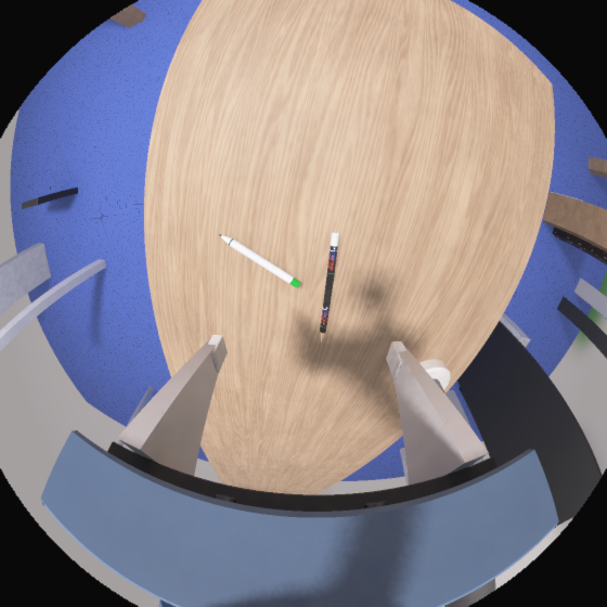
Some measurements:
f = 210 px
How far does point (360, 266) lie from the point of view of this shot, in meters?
0.208

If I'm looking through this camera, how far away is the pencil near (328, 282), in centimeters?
21.1

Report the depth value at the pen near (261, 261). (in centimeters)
20.2

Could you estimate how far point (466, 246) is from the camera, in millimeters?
186

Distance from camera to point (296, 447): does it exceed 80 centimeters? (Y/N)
N

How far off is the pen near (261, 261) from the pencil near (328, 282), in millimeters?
69

